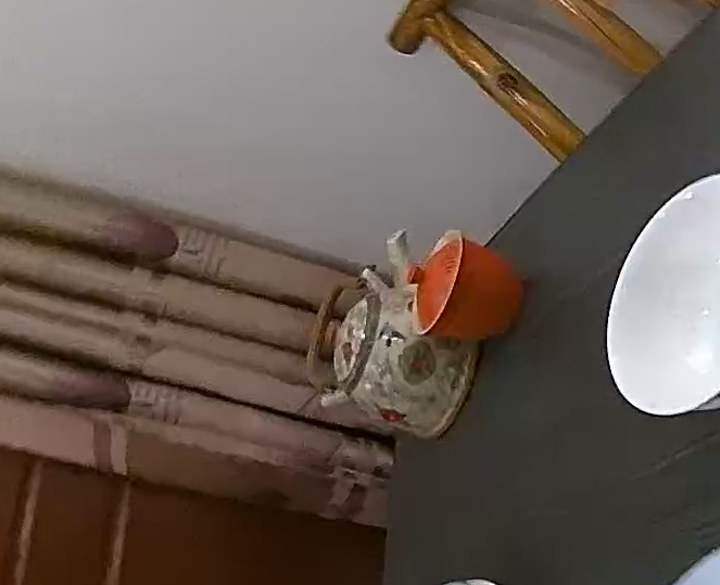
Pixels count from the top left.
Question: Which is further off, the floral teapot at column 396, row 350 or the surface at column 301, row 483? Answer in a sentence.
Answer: Of the floral teapot at column 396, row 350 and the surface at column 301, row 483, the more distant from the viewpoint is the surface at column 301, row 483.

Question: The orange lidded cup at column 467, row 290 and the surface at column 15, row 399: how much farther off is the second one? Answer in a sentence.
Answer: Taking the orange lidded cup at column 467, row 290 as the reference, the surface at column 15, row 399 is farther away by 417 mm.

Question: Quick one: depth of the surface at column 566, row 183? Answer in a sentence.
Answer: Along the camera's viewing axis, the surface at column 566, row 183 is 529 mm out.

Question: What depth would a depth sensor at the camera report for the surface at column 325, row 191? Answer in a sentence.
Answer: The estimated depth of the surface at column 325, row 191 from the camera is 972 mm.

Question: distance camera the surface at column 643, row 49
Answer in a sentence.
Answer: From the viewpoint of this photo, the surface at column 643, row 49 is 552 mm away.

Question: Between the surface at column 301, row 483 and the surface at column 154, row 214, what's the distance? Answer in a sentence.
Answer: Between the surface at column 301, row 483 and the surface at column 154, row 214, the distance is 499 mm.

